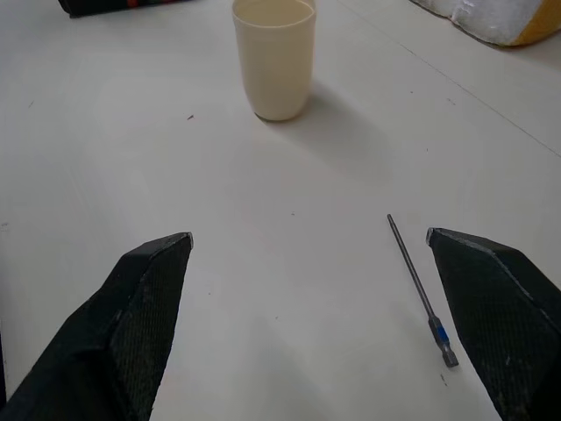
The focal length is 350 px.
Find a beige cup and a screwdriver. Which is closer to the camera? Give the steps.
Beige cup: pixel (275, 30), depth ≈ 22.1 cm
Screwdriver: pixel (436, 329), depth ≈ 18.9 cm
Comparison: 18.9 < 22.1
Closer: screwdriver
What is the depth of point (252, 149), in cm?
27.4
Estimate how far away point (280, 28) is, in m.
0.22
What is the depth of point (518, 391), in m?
0.07
